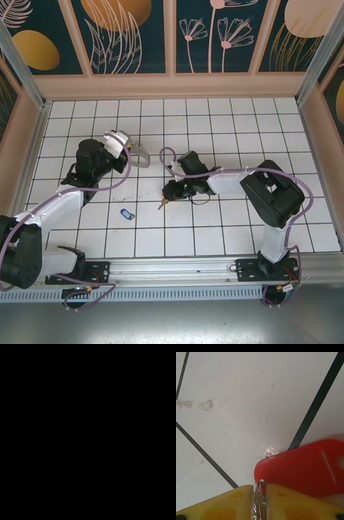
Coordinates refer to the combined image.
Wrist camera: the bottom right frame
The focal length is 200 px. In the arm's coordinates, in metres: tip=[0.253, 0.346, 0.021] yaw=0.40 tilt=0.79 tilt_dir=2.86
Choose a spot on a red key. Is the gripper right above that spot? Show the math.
Red key: at (309, 466)
Spot straight below the gripper: (264, 492)
Offset right in the picture ~ 0.021 m
Offset up in the picture ~ 0.014 m
Picture right, in the arm's axes = (cos(yaw), sin(yaw)) = (cos(0.40), sin(0.40)) = (0.921, 0.389)
Picture up, in the arm's axes = (-sin(yaw), cos(yaw)) = (-0.389, 0.921)
Move = offset right * picture right + offset up * picture up = 0.021 * (0.921, 0.389) + 0.014 * (-0.389, 0.921) = (0.014, 0.021) m
New position = tip + move = (0.253, 0.346) + (0.014, 0.021) = (0.267, 0.367) m
Distance to move = sqrt(0.014**2 + 0.021**2) = 0.025 m
Lined up (within 0.02 m)? 0.025 >= 0.02, so no
